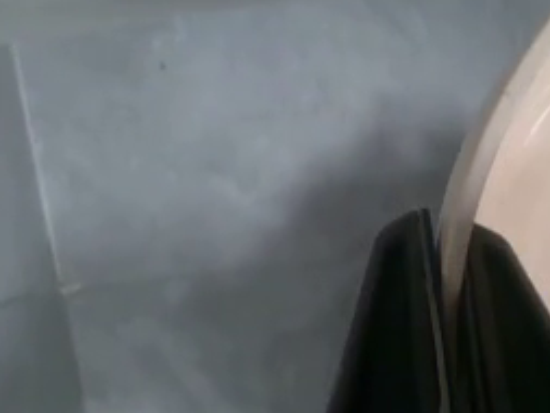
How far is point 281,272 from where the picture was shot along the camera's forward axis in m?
0.710

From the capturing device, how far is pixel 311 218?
2.299ft

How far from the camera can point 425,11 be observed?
2.194 feet

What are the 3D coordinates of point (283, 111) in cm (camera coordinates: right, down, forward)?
(1.0, -8.8, 69.8)

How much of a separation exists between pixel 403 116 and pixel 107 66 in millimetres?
284

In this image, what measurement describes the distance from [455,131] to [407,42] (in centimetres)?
9.4

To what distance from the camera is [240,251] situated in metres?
0.716

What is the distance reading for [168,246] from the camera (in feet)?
2.388

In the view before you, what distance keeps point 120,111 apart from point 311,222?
0.692ft

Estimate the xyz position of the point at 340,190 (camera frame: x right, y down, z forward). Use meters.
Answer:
(0.064, -0.015, 0.694)

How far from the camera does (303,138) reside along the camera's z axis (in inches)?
27.42

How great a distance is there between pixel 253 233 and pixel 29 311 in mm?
220

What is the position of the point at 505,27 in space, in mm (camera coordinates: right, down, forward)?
(215, -167, 657)

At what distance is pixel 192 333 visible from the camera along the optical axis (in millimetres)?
730

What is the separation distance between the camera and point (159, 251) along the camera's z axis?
73.0 cm

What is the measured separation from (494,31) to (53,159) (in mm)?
441

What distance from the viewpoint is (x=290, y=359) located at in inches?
28.14
